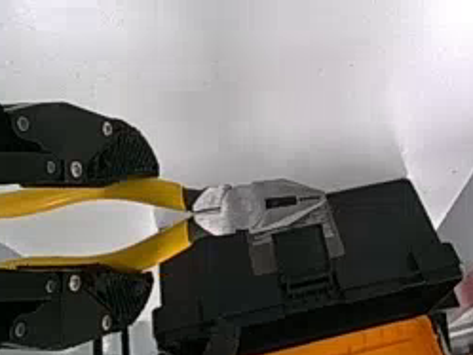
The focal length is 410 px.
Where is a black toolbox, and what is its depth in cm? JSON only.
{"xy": [327, 297], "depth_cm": 45.5}
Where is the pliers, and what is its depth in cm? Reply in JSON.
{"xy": [257, 207], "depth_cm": 18.6}
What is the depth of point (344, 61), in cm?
34.2
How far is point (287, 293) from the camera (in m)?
0.453
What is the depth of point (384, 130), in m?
0.437
